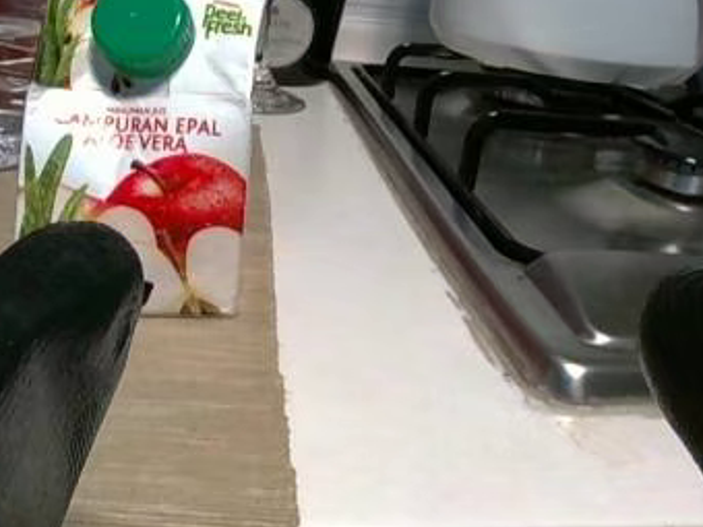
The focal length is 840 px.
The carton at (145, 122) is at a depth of 23.1 centimetres.
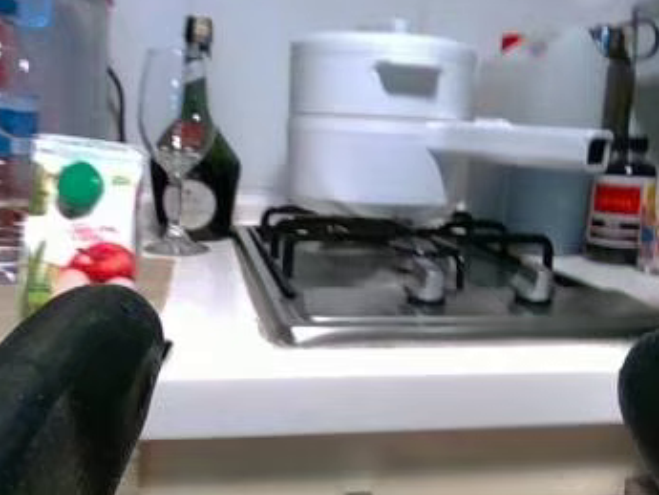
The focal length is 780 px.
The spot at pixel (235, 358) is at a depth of 42.0 centimetres.
